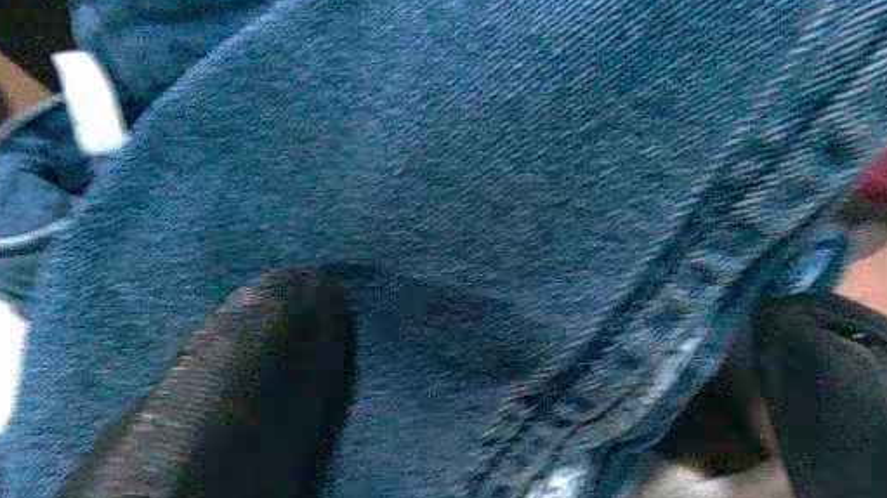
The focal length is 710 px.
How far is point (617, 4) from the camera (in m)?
0.084
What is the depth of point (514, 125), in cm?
9.1
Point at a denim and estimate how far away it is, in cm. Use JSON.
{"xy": [565, 111], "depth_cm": 8.9}
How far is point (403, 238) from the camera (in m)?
0.100
